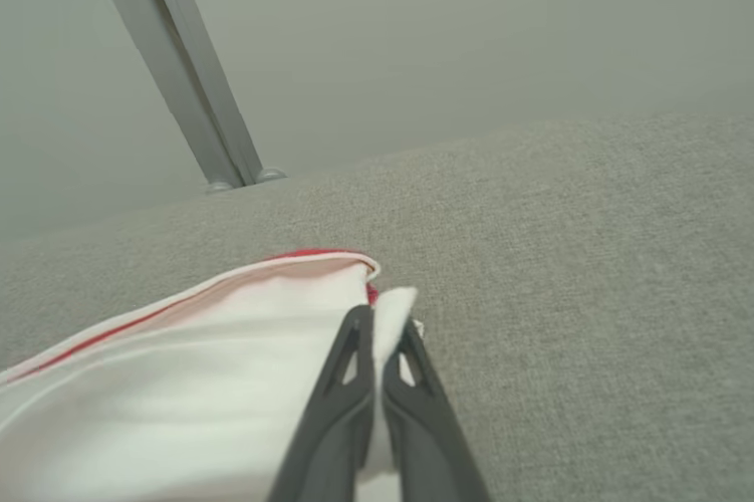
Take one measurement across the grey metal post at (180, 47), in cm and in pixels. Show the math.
Actual span ≈ 7.7 cm
Edges: (146, 64), (208, 34)
Span in pixels = sqrt((208 - 146)^2 + (64 - 34)^2) = 69 px
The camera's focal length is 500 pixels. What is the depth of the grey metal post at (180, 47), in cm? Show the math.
Distance from the camera = focal length * actual span / span in pixels = 500 * 7.7 / 69 = 55.8 cm
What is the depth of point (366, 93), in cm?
55.7
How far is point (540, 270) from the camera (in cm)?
18.6
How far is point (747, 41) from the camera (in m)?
0.519
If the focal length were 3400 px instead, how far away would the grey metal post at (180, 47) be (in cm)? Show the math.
Distance from the camera = focal length * actual span / span in pixels = 3400 * 7.7 / 69 = 379.4 cm
